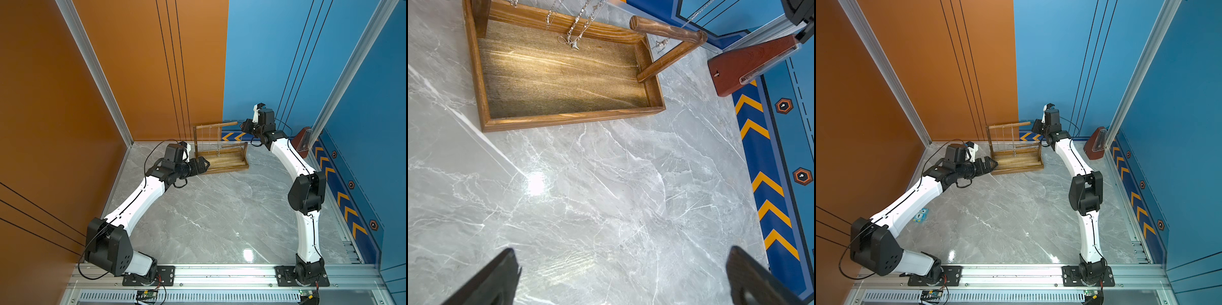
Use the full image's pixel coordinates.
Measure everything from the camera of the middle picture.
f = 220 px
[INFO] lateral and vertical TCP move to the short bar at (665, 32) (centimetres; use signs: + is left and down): (-5.4, -7.4)
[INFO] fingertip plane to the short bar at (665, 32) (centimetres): 24.3
